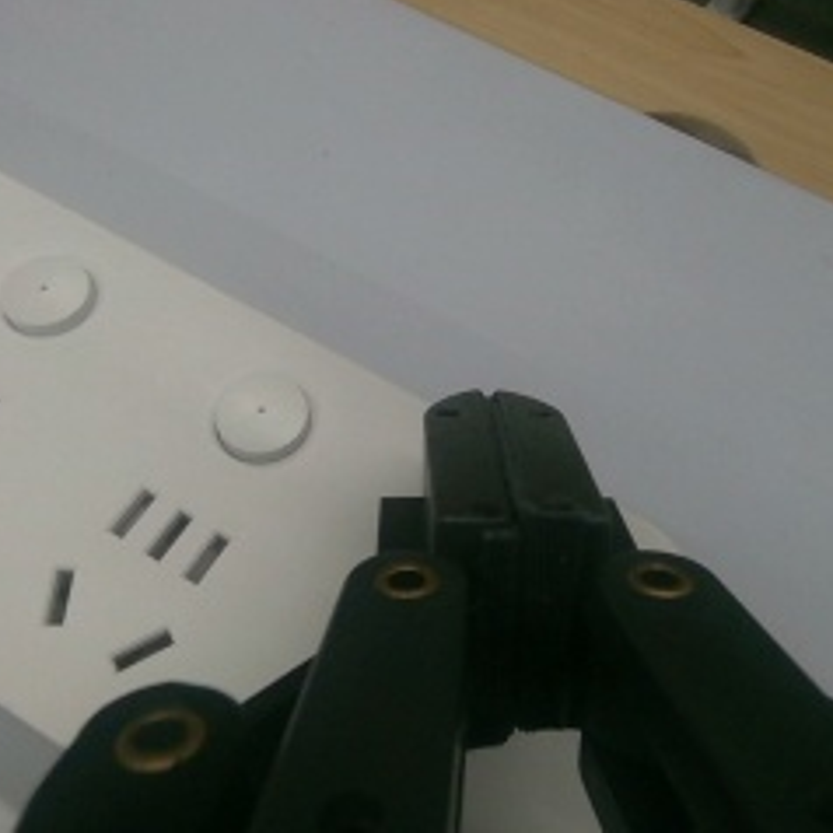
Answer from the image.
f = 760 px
### From this photo, how wide is the round switch button at <47, 292>, in millimetres? Digits only.
14

